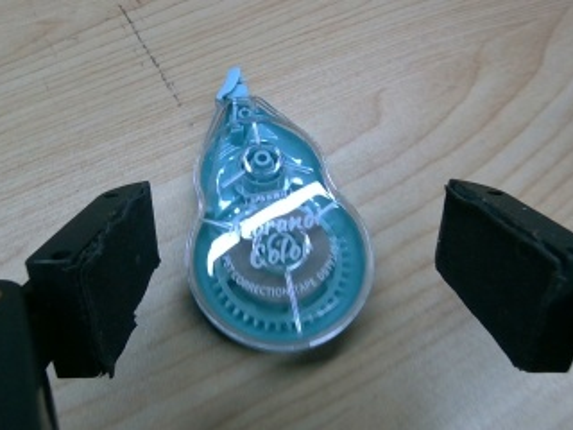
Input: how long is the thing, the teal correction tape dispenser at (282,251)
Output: I make the teal correction tape dispenser at (282,251) about 7.1 cm.
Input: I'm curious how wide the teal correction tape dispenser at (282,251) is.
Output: Around 4.8 cm across.
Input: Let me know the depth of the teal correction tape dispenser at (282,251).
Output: It's about 10.4 cm away.
